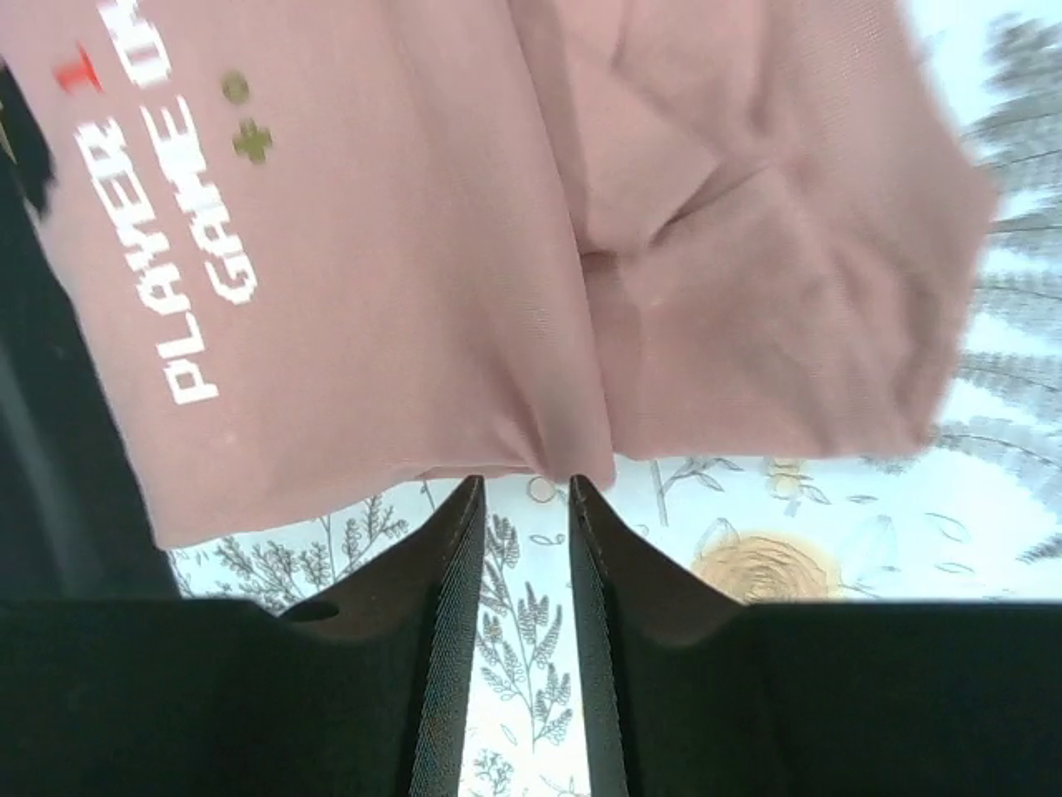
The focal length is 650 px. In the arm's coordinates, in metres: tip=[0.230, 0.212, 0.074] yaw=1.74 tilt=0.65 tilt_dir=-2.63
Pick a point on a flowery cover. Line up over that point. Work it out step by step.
Flowery cover: at (959, 522)
Spot straight below the gripper: (555, 446)
Gap right in the image ≈ 0.112 m
Gap up in the image ≈ -0.022 m
Image right, in the arm's axes = (cos(yaw), sin(yaw)) = (cos(1.74), sin(1.74)) = (-0.168, 0.986)
Image up, in the arm's axes = (-sin(yaw), cos(yaw)) = (-0.986, -0.168)
Move = gap right × image right + gap up × image up = 0.112 × (-0.168, 0.986) + (-0.022) × (-0.986, -0.168) = (0.003, 0.114) m
New position = tip + move = (0.230, 0.212) + (0.003, 0.114) = (0.233, 0.326) m
Distance to move = √(0.003² + 0.114²) = 0.114 m
Already lined up (within 0.02 m)? 0.114 ≥ 0.02, so no
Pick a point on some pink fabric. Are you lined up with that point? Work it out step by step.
Pink fabric: at (536, 236)
Spot straight below the gripper: (555, 446)
Gap right in the image ≈ -0.005 m
Gap up in the image ≈ 0.056 m
Image right, in the arm's axes = (cos(yaw), sin(yaw)) = (cos(1.74), sin(1.74)) = (-0.168, 0.986)
Image up, in the arm's axes = (-sin(yaw), cos(yaw)) = (-0.986, -0.168)
Move = gap right × image right + gap up × image up = -0.005 × (-0.168, 0.986) + 0.056 × (-0.986, -0.168) = (-0.054, -0.014) m
New position = tip + move = (0.230, 0.212) + (-0.054, -0.014) = (0.176, 0.198) m
Distance to move = √((-0.054)² + (-0.014)²) = 0.056 m
Lined up (within 0.02 m)? 0.056 ≥ 0.02, so no
